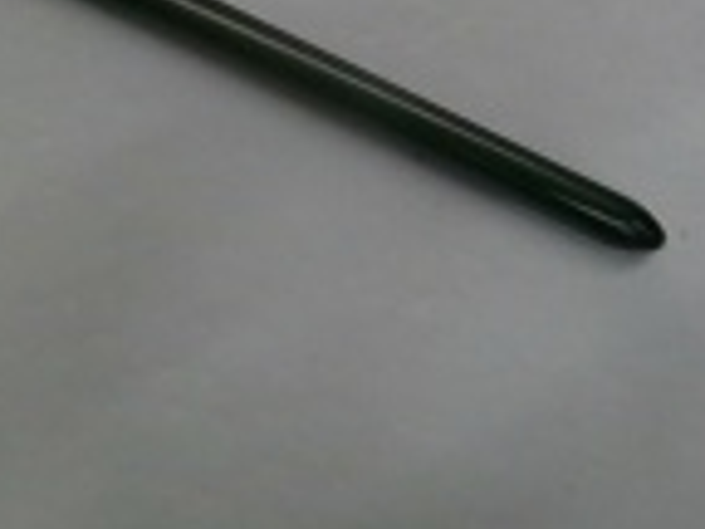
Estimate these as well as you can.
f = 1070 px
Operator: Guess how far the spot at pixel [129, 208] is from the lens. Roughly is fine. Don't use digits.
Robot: six inches
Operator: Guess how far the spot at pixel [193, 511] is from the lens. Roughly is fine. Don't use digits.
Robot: five inches
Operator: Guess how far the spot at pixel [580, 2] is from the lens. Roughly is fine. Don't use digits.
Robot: six inches
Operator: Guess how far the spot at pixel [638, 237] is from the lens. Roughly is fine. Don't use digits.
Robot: six inches
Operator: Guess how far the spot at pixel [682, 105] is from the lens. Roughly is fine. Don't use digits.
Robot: six inches
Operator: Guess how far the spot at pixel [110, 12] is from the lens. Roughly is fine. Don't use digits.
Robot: six inches
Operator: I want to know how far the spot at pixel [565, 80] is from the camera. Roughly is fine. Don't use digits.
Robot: six inches
